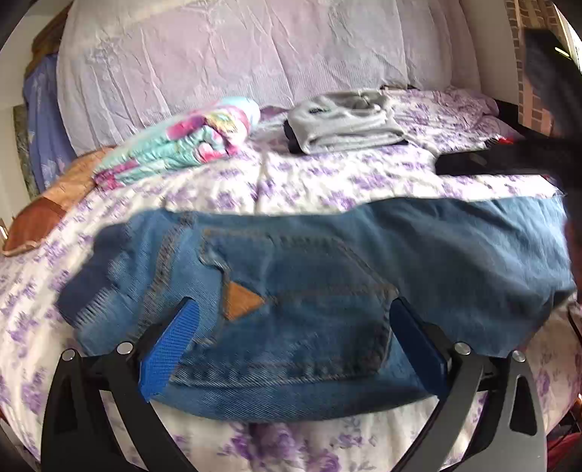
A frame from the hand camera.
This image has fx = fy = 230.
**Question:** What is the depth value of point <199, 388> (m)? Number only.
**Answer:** 0.094

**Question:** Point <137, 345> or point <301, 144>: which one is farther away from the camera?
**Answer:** point <301, 144>

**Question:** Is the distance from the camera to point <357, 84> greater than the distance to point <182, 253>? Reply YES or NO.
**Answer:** YES.

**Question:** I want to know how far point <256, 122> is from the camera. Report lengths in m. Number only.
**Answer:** 0.689

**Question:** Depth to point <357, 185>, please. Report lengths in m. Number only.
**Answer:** 0.312

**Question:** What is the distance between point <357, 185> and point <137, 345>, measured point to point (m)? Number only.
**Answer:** 0.310

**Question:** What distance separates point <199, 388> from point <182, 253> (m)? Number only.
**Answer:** 0.085

